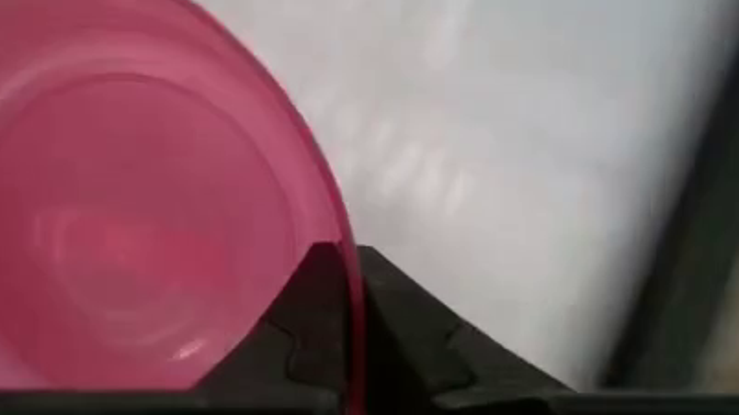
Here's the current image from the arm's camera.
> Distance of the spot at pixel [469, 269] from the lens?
19.7 cm
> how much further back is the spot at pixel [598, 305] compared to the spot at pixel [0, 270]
7.8 cm
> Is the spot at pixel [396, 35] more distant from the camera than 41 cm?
No
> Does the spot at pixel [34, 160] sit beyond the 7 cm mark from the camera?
Yes
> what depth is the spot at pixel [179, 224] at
13.7 cm
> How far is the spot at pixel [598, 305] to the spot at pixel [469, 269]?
4.8 cm
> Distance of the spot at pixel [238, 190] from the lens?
13.7 cm
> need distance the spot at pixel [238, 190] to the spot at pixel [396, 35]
7.9 cm
